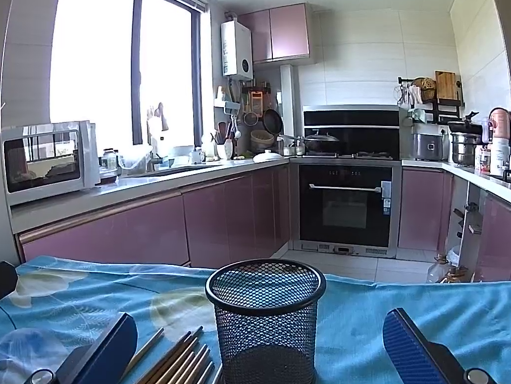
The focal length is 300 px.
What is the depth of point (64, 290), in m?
0.42
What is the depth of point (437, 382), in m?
0.07
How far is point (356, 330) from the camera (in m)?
0.32
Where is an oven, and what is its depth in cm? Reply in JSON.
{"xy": [346, 205], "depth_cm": 238.9}
